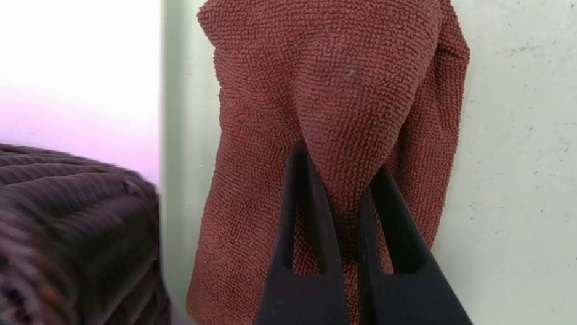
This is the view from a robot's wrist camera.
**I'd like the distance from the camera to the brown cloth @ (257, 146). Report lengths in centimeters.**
12.5 cm

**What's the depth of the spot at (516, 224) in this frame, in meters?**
0.145 m

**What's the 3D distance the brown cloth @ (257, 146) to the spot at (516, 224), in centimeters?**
10.2 cm

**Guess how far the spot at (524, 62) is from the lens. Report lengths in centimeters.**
13.2 cm

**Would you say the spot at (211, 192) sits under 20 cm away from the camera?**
Yes

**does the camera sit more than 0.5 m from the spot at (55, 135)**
No

